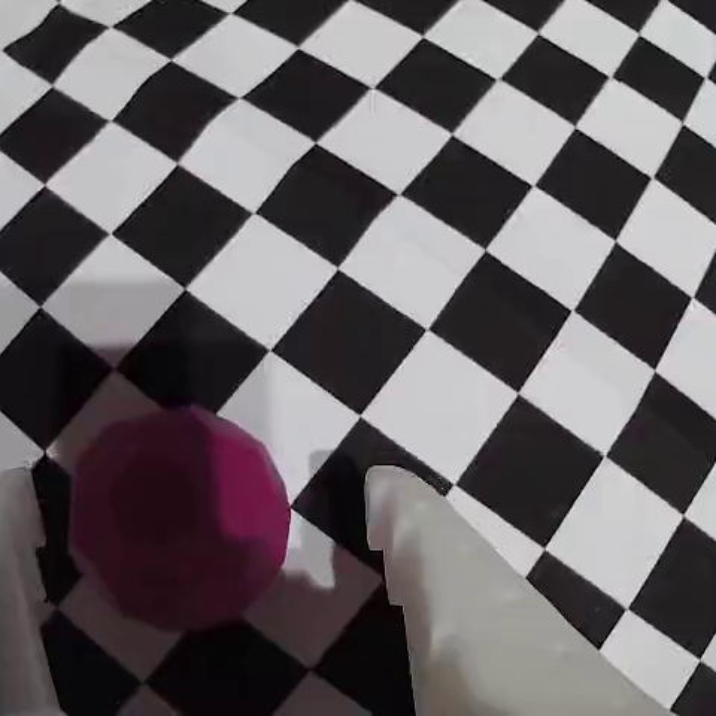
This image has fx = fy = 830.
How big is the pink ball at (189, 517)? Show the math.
Physical size ≈ 3.3 cm
Endpoints: (71, 548), (285, 493)
Size in pixels = √((285 - 71)² + (548 - 493)²) = 221 px
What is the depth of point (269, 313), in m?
0.15
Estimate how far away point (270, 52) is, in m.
0.17
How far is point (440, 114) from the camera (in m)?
0.17
